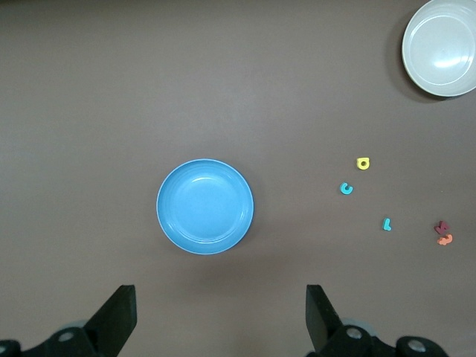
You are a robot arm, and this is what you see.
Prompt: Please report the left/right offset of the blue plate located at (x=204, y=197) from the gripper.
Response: Best guess: 6.6cm to the left.

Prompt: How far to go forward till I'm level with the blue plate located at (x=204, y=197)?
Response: Estimated 44.2cm.

